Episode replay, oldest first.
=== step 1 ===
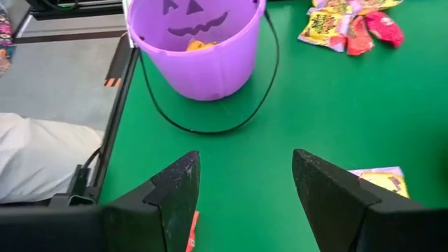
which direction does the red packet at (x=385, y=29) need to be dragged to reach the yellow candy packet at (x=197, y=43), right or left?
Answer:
Left
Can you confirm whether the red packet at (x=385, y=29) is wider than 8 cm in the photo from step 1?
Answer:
No
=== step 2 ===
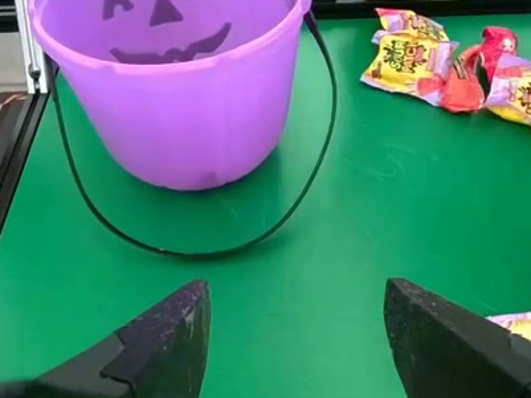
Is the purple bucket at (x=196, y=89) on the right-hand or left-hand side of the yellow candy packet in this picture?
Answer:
Left
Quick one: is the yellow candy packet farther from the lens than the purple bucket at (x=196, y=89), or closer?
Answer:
Farther
